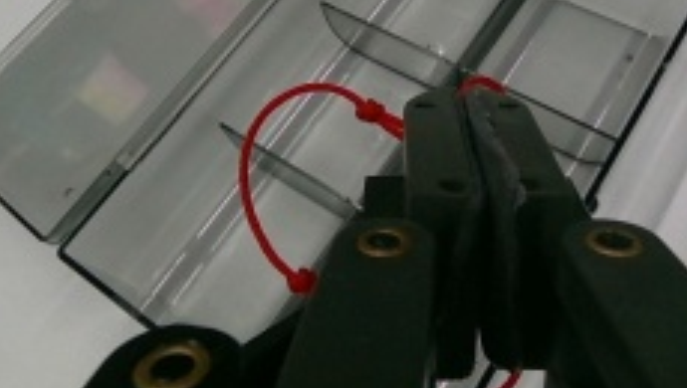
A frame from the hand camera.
Query: Would the spot at pixel (521, 314) be farther from the viewpoint than the box near (560, 49)? Return a boolean.
Result: False
Query: Checking: how far is the spot at pixel (183, 273) from my camera right now? A rough figure will do. Reply in plain English.
Result: Roughly 9 inches from the viewpoint.
Query: For this image, is the camera closer to the spot at pixel (318, 114) or not, when compared with the spot at pixel (560, 279)? Return a boolean.
Result: False
Query: Which one is closer up, the spot at pixel (628, 267) or the spot at pixel (1, 76)? Reply in plain English.
Result: The spot at pixel (628, 267) is nearer.
